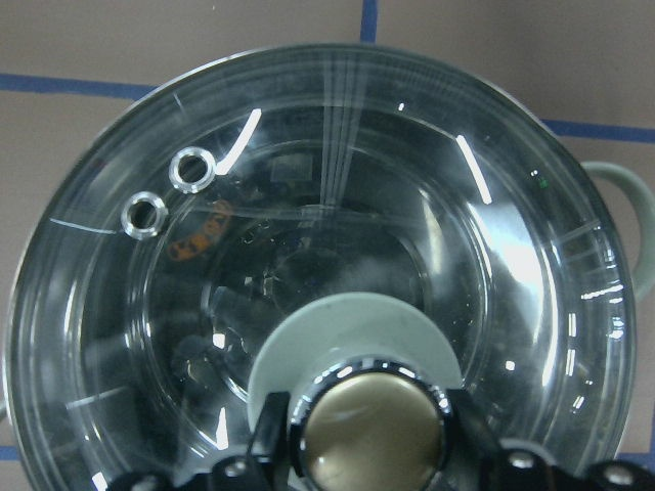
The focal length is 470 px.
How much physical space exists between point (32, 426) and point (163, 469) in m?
0.060

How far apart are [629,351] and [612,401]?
21 millimetres

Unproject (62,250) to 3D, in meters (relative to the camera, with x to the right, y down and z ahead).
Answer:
(-0.100, 0.002, 0.175)

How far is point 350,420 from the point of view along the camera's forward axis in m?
0.129

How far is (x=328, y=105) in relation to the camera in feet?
0.633

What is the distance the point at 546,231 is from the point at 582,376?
0.062m

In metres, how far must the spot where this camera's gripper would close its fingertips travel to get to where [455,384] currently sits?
0.033

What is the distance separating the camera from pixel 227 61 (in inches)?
6.88

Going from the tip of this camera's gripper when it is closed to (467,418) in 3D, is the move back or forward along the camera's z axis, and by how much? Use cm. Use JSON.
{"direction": "back", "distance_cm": 3.2}

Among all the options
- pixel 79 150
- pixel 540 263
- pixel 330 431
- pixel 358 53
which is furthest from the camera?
pixel 79 150

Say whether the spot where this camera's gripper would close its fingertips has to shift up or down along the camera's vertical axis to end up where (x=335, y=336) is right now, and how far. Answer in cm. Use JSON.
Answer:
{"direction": "up", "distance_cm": 2.9}

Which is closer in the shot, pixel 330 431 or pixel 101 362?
pixel 330 431

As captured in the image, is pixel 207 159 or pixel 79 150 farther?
pixel 79 150

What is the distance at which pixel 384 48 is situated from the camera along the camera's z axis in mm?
178

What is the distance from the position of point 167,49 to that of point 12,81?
9.5 cm

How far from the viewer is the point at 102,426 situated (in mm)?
192

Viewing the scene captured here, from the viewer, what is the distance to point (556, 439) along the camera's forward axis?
19.9 cm

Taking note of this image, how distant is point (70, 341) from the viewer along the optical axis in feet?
0.602

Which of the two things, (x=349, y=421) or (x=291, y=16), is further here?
(x=291, y=16)

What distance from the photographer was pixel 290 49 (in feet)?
0.581

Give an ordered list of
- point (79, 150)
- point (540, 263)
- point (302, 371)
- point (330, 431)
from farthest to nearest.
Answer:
point (79, 150), point (540, 263), point (302, 371), point (330, 431)

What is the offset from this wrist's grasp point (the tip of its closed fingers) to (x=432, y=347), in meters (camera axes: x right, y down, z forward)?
(0.023, -0.023, 0.002)

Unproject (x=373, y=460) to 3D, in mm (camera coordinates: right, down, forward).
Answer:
(11, 59, 129)

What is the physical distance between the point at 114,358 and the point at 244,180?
0.093m

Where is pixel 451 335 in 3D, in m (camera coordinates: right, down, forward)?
(0.058, 0.044, 0.231)

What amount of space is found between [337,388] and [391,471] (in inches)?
1.06

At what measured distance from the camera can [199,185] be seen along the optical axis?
0.200 metres
